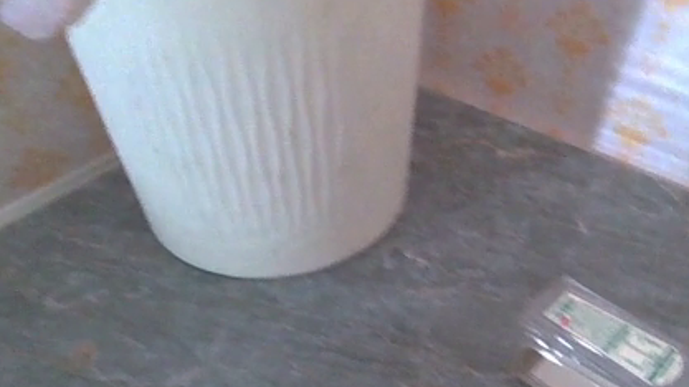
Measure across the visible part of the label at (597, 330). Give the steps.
Actual size ≈ 7.7 cm
Edge pixels: (552, 306), (679, 374)
Size in the image = √((679 - 552)² + (374 - 306)²) = 144 px
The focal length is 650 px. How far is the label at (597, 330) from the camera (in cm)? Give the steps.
Distance = focal length × actual size / size in the image = 650 × 7.7 / 144 = 34.8 cm
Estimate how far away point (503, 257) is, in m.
0.498
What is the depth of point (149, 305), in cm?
46.6
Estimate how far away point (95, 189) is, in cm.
56.7
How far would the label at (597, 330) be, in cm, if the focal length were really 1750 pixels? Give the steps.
Distance = focal length × actual size / size in the image = 1750 × 7.7 / 144 = 93.6 cm
